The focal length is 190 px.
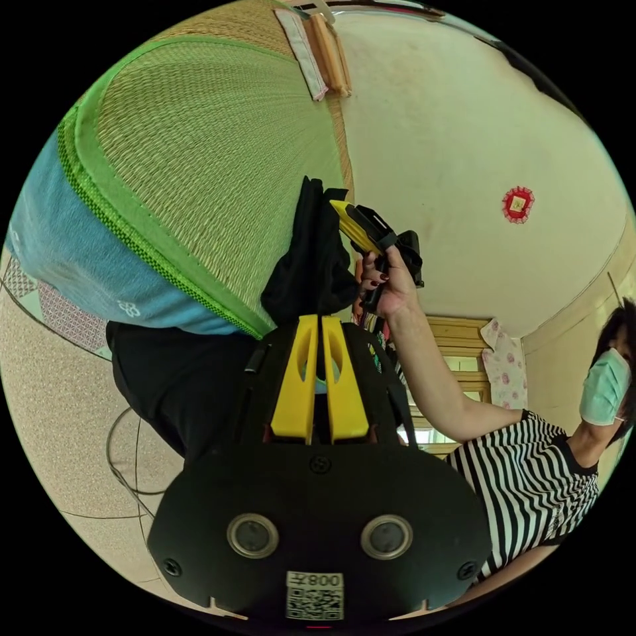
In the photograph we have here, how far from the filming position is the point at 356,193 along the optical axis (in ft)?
3.43

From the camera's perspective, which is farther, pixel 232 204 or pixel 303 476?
pixel 232 204

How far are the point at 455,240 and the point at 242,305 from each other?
163.5 cm

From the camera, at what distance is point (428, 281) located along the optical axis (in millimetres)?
1667

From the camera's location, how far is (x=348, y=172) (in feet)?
2.68

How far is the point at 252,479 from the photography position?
0.136 ft

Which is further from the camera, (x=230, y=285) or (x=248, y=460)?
(x=230, y=285)

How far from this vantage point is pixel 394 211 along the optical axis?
110.1cm

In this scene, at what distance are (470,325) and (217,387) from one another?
2.75 m

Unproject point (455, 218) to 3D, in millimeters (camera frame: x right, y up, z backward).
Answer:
(972, 740, -996)

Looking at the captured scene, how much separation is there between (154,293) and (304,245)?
0.21 m

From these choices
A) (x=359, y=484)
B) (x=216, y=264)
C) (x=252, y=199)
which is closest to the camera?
(x=359, y=484)

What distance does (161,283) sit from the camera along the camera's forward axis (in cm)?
10.6

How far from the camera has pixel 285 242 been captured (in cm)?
26.6

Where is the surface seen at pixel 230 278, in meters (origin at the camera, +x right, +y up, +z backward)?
(-0.081, 0.040, -0.156)

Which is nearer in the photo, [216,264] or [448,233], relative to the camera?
[216,264]

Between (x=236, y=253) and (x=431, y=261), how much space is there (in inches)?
67.62

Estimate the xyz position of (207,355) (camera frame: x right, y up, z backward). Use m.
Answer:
(-0.124, -0.036, -0.181)

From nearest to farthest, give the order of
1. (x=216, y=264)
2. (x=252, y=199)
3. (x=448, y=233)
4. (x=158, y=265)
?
(x=158, y=265) → (x=216, y=264) → (x=252, y=199) → (x=448, y=233)

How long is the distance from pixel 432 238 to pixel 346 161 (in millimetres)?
892

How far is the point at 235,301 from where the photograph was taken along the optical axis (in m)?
0.16

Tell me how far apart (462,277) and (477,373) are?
1205 mm

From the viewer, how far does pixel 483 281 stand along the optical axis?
142.2 centimetres
